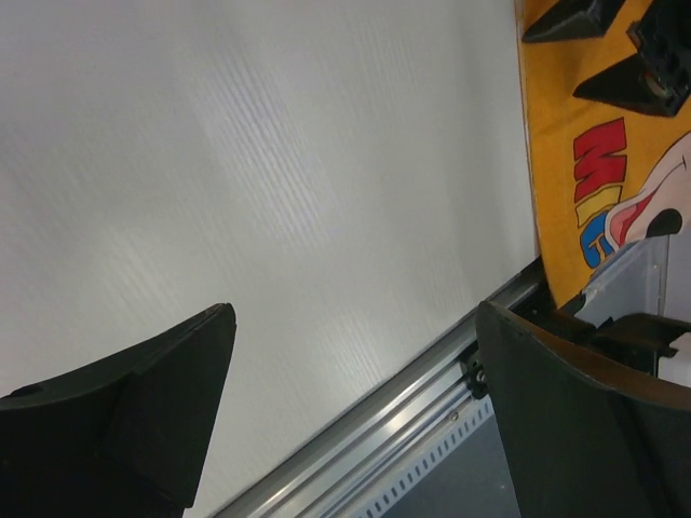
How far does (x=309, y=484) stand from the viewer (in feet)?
1.23

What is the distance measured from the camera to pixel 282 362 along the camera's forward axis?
1.026 ft

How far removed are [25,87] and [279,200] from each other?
137mm

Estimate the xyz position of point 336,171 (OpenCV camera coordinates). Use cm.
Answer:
(-1.0, -6.1, 29.2)

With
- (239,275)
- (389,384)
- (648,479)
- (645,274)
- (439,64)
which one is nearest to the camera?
(648,479)

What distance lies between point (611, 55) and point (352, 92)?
0.940ft

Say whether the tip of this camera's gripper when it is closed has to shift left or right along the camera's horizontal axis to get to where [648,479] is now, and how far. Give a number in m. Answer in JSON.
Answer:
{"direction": "right", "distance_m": 0.044}

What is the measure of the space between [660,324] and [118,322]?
437mm

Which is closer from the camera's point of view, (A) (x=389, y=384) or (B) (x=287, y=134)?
(B) (x=287, y=134)

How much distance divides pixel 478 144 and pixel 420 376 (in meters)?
0.23

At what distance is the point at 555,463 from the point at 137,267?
21.8cm

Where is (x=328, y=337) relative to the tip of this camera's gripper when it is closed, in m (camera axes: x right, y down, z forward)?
(-0.018, 0.042, 0.183)

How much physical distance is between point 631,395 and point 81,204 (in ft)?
0.77

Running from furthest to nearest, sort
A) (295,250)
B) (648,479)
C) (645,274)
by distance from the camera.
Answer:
(645,274) → (295,250) → (648,479)

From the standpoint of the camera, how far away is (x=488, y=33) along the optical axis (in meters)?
0.33

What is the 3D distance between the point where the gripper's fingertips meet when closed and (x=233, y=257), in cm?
13.6

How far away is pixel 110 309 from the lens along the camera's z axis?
0.23m

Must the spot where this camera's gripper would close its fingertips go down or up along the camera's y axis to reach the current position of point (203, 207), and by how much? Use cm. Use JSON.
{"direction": "up", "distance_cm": 4.9}

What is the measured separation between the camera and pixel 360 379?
368 millimetres

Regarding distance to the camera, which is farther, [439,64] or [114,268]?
[439,64]

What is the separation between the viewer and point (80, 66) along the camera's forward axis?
196 mm

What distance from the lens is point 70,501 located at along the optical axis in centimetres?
6.9

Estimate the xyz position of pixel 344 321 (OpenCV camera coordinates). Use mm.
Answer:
(-5, 49, 337)

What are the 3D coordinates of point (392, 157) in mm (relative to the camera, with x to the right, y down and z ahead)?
(31, -77, 315)

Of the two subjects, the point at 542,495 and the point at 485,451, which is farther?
the point at 485,451

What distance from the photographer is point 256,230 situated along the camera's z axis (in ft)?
0.88

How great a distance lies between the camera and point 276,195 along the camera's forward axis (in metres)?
0.27
